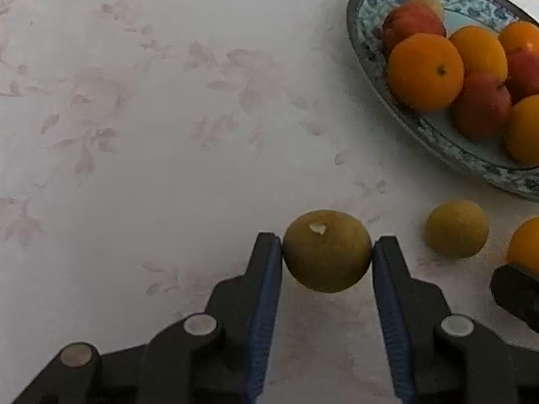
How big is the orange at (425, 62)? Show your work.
Real span ~ 3.5 cm
Opposite edges: (425, 33), (425, 111)
Apparent span = 111 - 33 = 78 px
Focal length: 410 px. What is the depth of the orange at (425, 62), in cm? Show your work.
Depth = focal length * real span / apparent span = 410 * 3.5 / 78 = 18.4 cm
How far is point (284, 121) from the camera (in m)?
0.177
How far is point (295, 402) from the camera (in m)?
0.113
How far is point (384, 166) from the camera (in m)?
0.177
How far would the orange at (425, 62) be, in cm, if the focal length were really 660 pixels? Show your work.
Depth = focal length * real span / apparent span = 660 * 3.5 / 78 = 29.6 cm
